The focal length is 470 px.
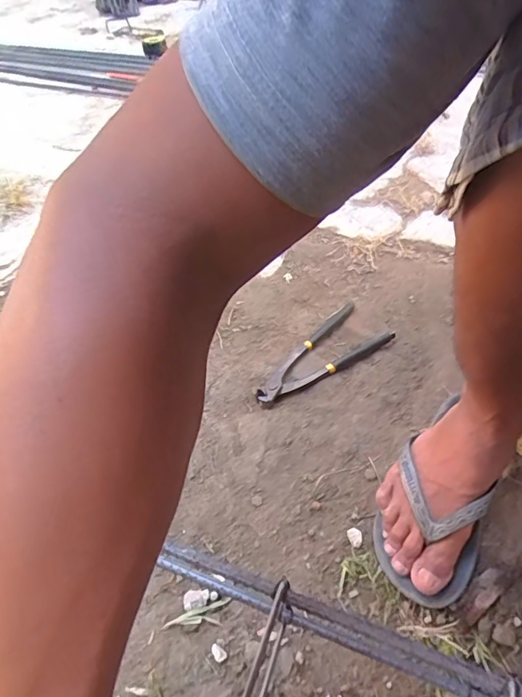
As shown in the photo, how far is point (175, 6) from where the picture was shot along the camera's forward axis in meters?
1.565

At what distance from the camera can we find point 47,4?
1481 mm

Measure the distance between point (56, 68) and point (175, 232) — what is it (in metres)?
1.359

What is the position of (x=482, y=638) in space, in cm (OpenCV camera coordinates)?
(21.6, 28.2, 45.7)

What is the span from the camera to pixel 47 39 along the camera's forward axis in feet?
4.385

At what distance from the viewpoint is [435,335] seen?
2.234 feet

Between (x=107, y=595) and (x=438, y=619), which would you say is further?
(x=438, y=619)

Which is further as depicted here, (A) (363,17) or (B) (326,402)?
(B) (326,402)

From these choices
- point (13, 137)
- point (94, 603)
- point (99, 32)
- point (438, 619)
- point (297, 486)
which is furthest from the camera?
point (99, 32)

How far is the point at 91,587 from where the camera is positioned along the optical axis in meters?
0.137

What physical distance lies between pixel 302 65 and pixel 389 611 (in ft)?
1.650

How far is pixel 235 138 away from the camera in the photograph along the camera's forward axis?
14.8 cm

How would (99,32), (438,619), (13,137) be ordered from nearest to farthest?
(438,619) → (13,137) → (99,32)

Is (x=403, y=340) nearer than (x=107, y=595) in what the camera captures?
No

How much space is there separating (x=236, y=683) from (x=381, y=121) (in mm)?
488

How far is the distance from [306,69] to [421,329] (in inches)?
23.30

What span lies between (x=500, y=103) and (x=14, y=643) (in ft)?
0.874

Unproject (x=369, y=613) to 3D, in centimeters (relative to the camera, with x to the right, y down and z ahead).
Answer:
(11.1, 27.0, 47.9)

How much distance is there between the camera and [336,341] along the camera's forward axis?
0.682 meters

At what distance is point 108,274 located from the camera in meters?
0.149

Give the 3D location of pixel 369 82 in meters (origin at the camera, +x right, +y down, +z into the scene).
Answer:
(0.034, -0.082, 0.146)

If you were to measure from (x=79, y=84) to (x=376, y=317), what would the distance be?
3.332 ft

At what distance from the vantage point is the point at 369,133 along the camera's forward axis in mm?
155
